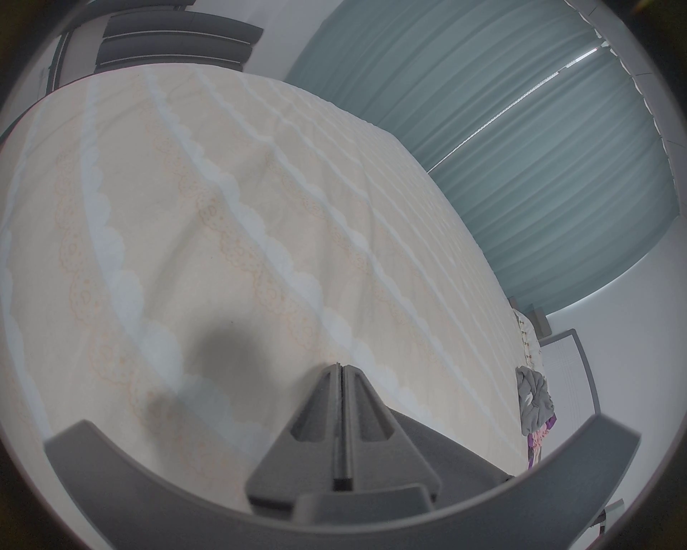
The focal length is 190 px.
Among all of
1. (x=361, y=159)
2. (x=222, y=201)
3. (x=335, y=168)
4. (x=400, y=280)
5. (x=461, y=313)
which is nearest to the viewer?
(x=222, y=201)

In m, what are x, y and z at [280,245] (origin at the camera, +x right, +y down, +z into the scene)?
(-0.039, -0.019, 0.113)

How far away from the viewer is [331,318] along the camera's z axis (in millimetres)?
113

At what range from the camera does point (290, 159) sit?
0.16 m

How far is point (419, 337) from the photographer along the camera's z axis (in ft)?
0.54

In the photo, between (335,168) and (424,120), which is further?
(424,120)

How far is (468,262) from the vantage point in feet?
1.56

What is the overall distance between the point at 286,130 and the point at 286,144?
43 mm

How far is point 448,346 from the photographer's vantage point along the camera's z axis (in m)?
0.19

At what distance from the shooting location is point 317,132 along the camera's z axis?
0.25 m

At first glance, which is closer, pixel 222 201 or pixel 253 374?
pixel 253 374

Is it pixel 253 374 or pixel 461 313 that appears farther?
pixel 461 313

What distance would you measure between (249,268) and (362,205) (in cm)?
15.5

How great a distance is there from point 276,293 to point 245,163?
0.11 metres

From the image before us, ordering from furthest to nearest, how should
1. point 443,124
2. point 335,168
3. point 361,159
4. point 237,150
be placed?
point 443,124
point 361,159
point 335,168
point 237,150

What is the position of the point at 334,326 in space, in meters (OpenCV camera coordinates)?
(-0.005, 0.031, 0.111)

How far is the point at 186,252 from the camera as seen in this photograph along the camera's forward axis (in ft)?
0.24

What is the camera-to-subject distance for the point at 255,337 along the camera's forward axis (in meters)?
0.08

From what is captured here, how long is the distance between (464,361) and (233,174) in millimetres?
322

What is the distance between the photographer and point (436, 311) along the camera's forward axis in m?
0.21

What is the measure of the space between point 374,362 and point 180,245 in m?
0.13

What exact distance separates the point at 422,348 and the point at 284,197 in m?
0.18

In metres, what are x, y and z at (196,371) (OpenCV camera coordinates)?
(-0.060, 0.040, 0.059)
